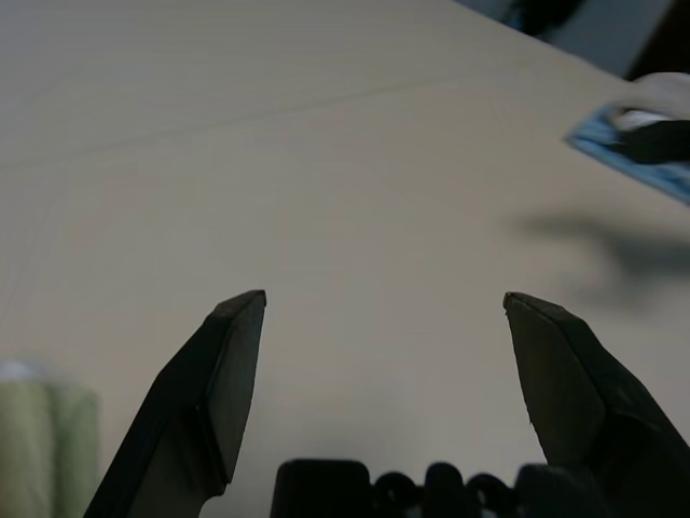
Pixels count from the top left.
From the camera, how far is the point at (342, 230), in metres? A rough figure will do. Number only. 0.35
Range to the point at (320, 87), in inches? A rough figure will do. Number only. 20
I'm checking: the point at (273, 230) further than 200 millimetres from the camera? Yes.
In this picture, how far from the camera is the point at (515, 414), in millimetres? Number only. 267
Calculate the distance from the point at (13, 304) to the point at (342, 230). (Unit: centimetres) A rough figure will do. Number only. 23
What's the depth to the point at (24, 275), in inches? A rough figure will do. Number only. 11
